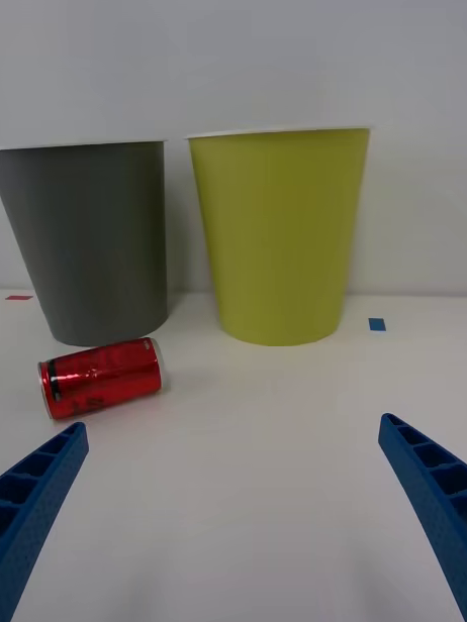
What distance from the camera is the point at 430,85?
0.48 m

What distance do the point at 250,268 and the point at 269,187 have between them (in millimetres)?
88

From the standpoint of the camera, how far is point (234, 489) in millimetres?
273

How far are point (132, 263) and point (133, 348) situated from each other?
13.6 centimetres

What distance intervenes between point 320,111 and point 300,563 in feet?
1.64

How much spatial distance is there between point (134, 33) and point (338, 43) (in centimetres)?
25.6

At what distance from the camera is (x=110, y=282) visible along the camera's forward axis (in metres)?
0.46

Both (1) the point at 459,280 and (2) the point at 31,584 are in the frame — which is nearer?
(2) the point at 31,584

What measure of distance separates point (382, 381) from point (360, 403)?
0.152 ft

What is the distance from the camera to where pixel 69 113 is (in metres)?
0.56

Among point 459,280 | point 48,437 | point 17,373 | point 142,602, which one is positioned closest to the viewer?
point 142,602

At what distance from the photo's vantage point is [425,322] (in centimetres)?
50.2

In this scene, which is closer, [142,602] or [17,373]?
[142,602]

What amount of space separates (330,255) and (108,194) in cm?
24.1

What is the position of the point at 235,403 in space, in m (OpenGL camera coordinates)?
(0.001, -0.085, -0.365)

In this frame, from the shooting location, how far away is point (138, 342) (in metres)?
0.37

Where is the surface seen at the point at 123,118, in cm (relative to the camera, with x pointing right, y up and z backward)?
(-15.3, 26.8, -55.1)

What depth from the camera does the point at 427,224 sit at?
548 mm

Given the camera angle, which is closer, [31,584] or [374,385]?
[31,584]

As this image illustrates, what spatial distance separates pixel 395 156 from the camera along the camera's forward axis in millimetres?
518

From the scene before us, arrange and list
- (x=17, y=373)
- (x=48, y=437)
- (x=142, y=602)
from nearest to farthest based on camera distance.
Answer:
1. (x=142, y=602)
2. (x=48, y=437)
3. (x=17, y=373)

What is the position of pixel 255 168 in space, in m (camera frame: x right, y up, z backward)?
(0.020, 0.135, -0.374)

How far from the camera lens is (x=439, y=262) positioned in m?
0.57
